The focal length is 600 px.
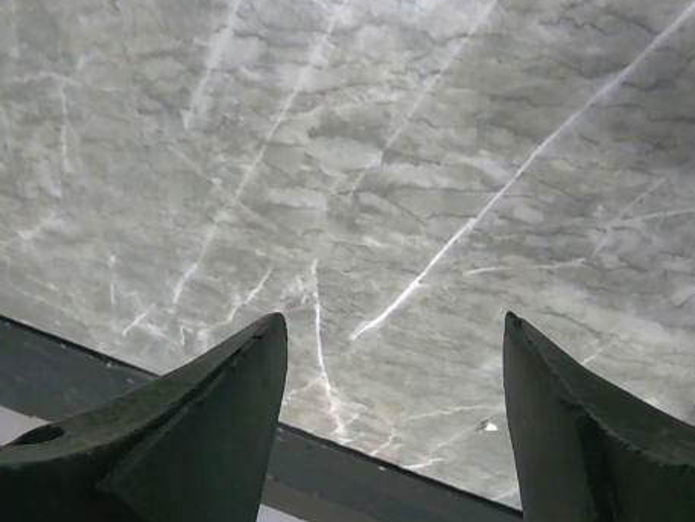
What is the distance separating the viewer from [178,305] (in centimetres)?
32.0

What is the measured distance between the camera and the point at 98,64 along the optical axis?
228mm

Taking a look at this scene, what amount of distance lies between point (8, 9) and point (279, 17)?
0.359 ft

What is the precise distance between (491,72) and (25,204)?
24.4cm

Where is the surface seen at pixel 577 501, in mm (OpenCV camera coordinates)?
(30, 32, 76)

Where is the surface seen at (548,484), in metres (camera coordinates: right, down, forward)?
(0.032, 0.036, 0.092)

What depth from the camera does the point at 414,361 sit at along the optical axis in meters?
0.28

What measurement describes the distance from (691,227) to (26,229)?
309 mm

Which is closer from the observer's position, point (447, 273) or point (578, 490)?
point (578, 490)

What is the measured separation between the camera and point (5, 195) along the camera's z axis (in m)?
0.31

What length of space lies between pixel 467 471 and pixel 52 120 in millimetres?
265

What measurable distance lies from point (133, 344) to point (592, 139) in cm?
29.2

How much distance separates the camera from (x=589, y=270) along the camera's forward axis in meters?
0.20

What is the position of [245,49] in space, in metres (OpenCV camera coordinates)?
(-0.033, -0.069, 0.199)

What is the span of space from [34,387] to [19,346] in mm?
48

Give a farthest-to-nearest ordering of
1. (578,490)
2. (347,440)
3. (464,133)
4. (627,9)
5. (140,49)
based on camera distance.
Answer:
(347,440) → (140,49) → (464,133) → (627,9) → (578,490)

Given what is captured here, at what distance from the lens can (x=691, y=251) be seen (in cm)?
18.4

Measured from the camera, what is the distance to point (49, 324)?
391 millimetres

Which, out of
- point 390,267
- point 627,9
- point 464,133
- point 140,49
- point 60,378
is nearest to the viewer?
point 627,9

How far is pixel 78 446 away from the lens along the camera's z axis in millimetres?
73

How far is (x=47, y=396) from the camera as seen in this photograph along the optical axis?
1.502 ft

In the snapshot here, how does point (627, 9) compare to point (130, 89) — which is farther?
point (130, 89)

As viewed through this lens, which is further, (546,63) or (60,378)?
(60,378)
